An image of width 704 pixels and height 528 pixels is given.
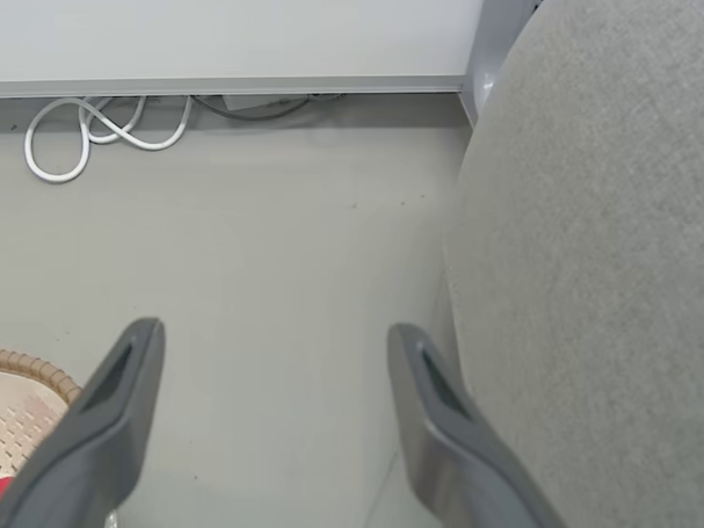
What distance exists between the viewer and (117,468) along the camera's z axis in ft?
0.251

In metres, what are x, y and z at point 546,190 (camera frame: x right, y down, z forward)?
(0.082, -0.031, 0.257)

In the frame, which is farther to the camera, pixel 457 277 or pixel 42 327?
pixel 42 327

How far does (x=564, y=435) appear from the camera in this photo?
0.705 ft

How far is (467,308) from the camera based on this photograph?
13.77 inches

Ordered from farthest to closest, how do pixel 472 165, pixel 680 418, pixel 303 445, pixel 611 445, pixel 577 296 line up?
pixel 303 445
pixel 472 165
pixel 577 296
pixel 611 445
pixel 680 418

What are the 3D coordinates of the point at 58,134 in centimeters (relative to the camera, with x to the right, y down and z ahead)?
(-36.0, -16.1, 66.5)

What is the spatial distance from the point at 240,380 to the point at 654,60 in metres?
0.362

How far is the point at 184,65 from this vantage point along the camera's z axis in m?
0.610

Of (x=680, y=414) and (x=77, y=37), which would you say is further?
(x=77, y=37)

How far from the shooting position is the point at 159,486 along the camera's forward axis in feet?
1.307

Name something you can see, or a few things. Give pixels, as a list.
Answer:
- white cable [99,127]

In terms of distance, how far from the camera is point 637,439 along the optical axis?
176mm

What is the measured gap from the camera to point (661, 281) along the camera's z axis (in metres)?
0.181

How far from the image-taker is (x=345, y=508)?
40.4 cm

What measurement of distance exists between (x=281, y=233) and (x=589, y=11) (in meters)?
0.374

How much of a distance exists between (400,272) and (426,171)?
0.517 ft
